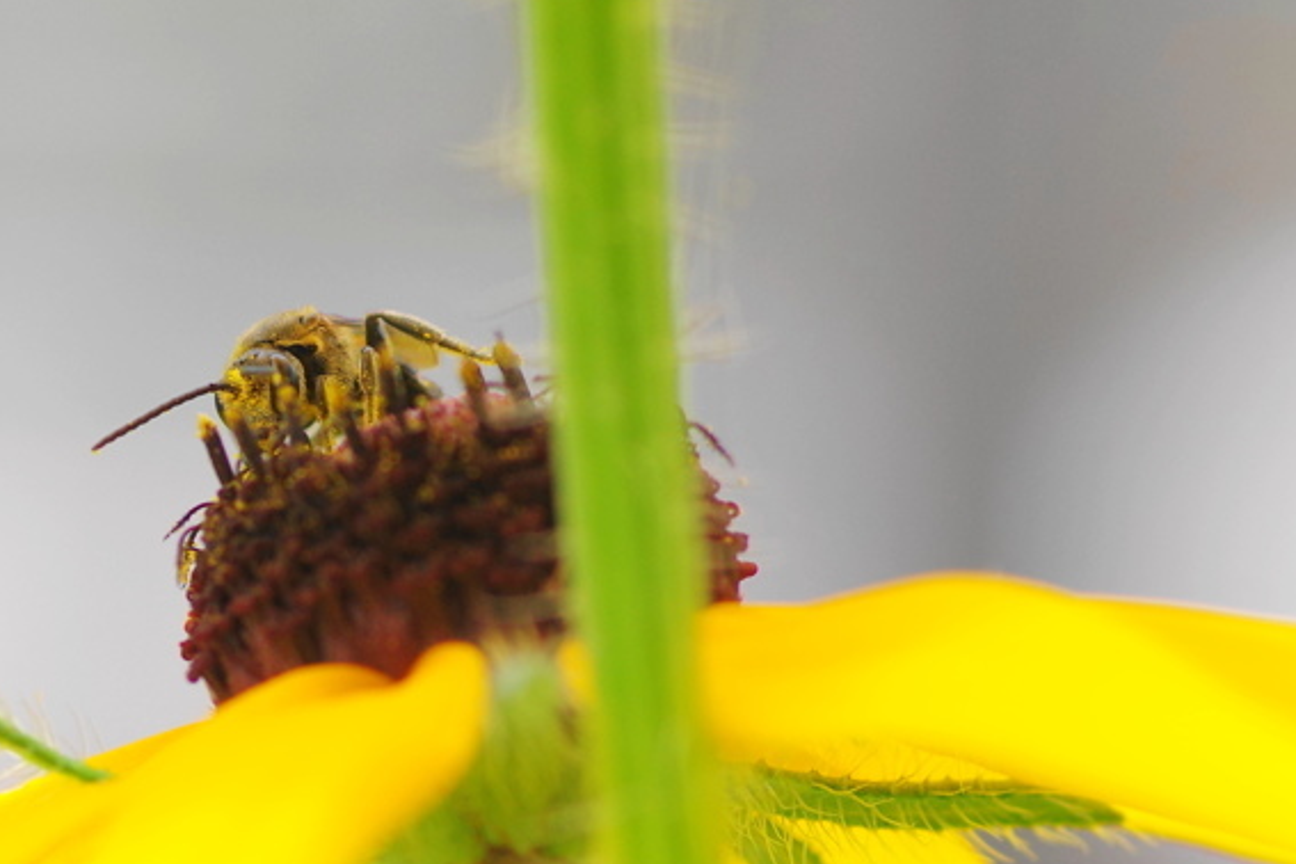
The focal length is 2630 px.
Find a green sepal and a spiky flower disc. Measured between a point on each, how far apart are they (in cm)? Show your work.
Green sepal: at (917, 805), depth ≈ 6.1 cm
Spiky flower disc: at (394, 547), depth ≈ 7.2 cm
Difference across the image ≈ 1.4 cm
Depth difference = 7.2 − 6.1 = 1.1 cm
Distance = √(difference across the image² + depth difference²) = √(1.4² + 1.1²) = 1.8 cm
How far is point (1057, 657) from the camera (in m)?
0.051
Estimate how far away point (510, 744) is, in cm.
6.0
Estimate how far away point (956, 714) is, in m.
0.051
